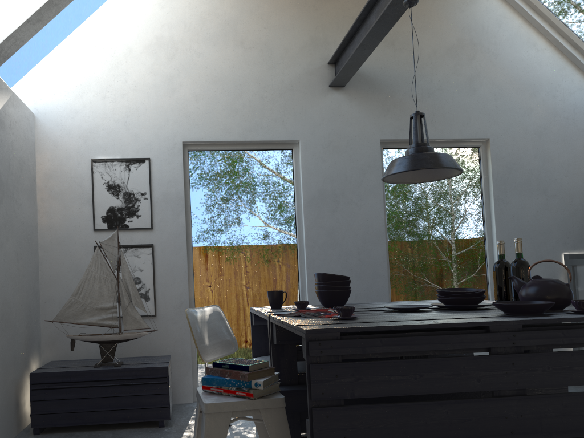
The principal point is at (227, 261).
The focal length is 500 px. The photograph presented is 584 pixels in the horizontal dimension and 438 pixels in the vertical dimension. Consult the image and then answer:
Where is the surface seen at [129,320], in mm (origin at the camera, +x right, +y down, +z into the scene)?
(-721, 422, 3551)

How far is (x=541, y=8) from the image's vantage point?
429 cm

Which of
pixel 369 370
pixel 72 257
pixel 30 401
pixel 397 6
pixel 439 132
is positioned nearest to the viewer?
pixel 369 370

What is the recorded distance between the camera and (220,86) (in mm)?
4139

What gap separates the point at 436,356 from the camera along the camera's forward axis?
11.0 ft

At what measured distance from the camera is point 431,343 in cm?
180

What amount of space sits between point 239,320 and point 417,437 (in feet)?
8.09

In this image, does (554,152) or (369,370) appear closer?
(369,370)

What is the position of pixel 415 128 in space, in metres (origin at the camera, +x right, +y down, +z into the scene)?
(1.03, -0.74, 2.77)

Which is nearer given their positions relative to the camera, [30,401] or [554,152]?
[30,401]

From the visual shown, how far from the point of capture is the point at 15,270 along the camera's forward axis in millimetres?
3412

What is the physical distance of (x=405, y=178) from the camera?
2989 mm

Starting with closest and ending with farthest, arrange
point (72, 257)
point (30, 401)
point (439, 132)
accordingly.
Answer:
point (30, 401) → point (72, 257) → point (439, 132)

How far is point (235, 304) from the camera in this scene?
164 inches

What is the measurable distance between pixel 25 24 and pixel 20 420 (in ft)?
8.38

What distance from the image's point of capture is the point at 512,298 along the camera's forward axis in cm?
253

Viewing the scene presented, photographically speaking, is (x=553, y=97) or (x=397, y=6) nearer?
(x=397, y=6)

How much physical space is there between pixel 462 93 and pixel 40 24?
11.2 feet

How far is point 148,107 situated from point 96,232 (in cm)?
111

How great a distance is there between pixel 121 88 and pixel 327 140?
5.75 ft

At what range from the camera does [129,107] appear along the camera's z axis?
407 centimetres

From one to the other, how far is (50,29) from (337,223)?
33.3 ft

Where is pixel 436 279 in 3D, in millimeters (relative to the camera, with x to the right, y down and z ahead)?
(1774, 157, 4306)
